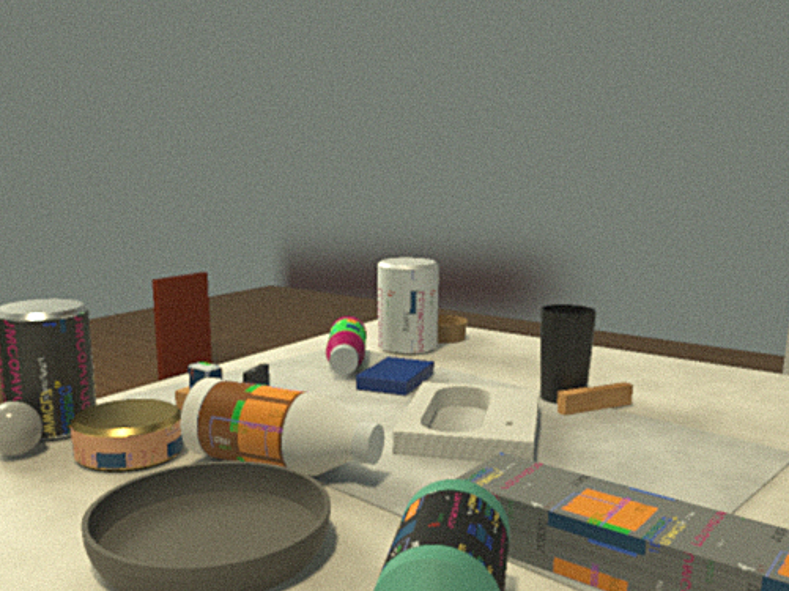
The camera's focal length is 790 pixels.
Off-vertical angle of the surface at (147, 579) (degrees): 7
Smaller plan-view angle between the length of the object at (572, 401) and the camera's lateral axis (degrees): 26
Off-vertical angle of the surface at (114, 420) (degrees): 90
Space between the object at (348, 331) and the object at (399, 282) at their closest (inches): 0.7
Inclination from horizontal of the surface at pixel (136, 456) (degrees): 90
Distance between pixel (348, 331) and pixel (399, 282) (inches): 4.0
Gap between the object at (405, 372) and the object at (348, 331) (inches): 0.5
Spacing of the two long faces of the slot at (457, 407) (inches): 2.1
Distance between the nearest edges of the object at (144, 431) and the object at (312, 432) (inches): 0.6
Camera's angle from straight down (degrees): 80
